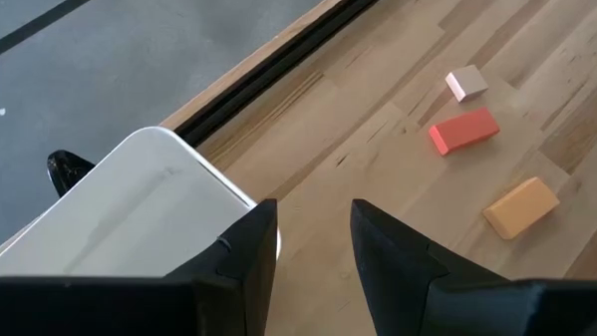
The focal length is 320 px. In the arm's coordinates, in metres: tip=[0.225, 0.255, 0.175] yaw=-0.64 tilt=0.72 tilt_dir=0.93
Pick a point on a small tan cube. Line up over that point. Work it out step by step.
Small tan cube: at (464, 80)
Spot straight below the gripper: (301, 258)
Error right in the image: about 0.173 m
Error up in the image: about 0.176 m
Image right, in the arm's axes = (cos(yaw), sin(yaw)) = (cos(-0.64), sin(-0.64)) = (0.802, -0.597)
Image up, in the arm's axes = (-sin(yaw), cos(yaw)) = (0.597, 0.802)
Move = error right * image right + error up * image up = 0.173 * (0.802, -0.597) + 0.176 * (0.597, 0.802) = (0.244, 0.038) m
Goal = tip + move = (0.225, 0.255) + (0.244, 0.038) = (0.469, 0.293) m
Length of the move = sqrt(0.244^2 + 0.038^2) = 0.247 m
Lined up already (within 0.02 m)? 0.247 >= 0.02, so no
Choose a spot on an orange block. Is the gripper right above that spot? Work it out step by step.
Orange block: at (471, 127)
Spot straight below the gripper: (301, 258)
Error right in the image: about 0.169 m
Error up in the image: about 0.122 m
Image right, in the arm's axes = (cos(yaw), sin(yaw)) = (cos(-0.64), sin(-0.64)) = (0.802, -0.597)
Image up, in the arm's axes = (-sin(yaw), cos(yaw)) = (0.597, 0.802)
Move = error right * image right + error up * image up = 0.169 * (0.802, -0.597) + 0.122 * (0.597, 0.802) = (0.208, -0.003) m
Goal = tip + move = (0.225, 0.255) + (0.208, -0.003) = (0.433, 0.252) m
Length of the move = sqrt(0.208^2 + (-0.003)^2) = 0.208 m
Lined up (within 0.02 m)? 0.208 >= 0.02, so no
